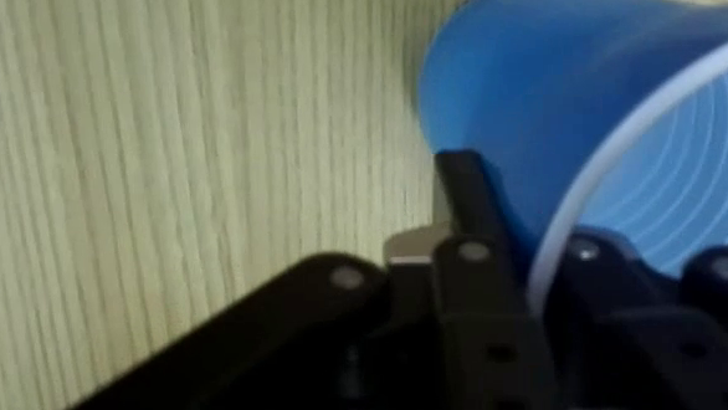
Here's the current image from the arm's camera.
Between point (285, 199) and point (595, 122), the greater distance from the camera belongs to point (285, 199).
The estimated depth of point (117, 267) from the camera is 267 millimetres.
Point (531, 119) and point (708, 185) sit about 78 millimetres from each other.
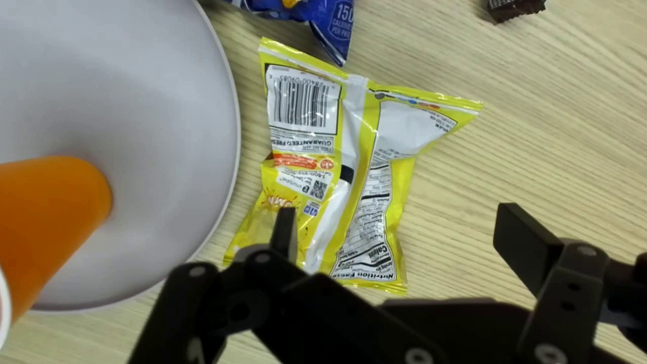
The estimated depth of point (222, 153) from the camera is 252 millimetres.
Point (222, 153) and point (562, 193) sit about 249 millimetres from each other.
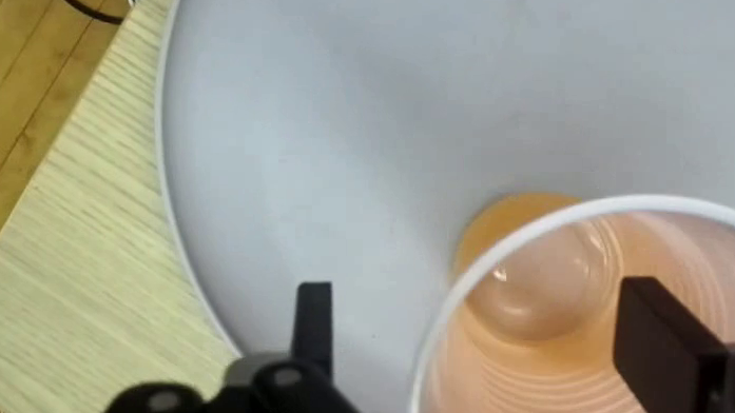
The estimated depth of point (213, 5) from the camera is 274 millimetres.
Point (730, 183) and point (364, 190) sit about 127 millimetres from each other.
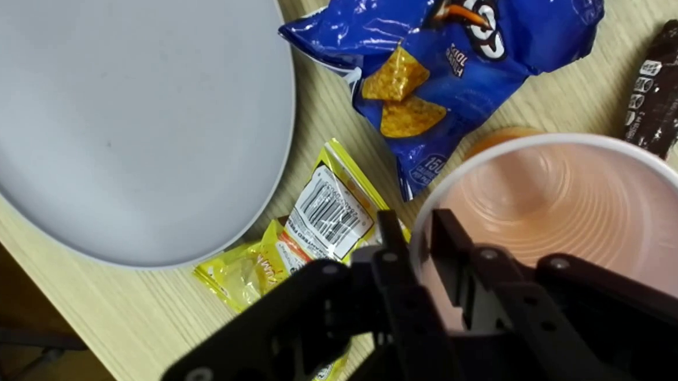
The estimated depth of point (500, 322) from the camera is 101 millimetres.
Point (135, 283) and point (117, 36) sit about 186 millimetres from each other.
